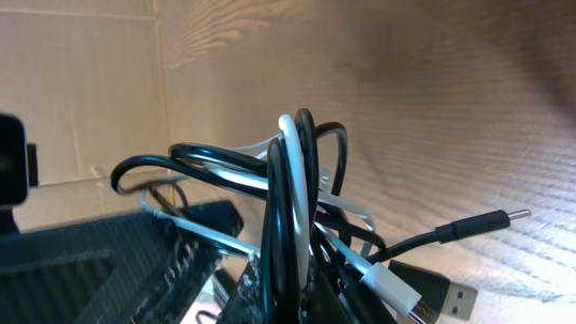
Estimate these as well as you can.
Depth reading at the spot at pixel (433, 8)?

20.8 cm

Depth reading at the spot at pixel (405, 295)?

10.7 cm

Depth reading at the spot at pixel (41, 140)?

76.5 cm

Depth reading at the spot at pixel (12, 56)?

72.0 cm

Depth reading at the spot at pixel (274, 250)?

8.1 cm

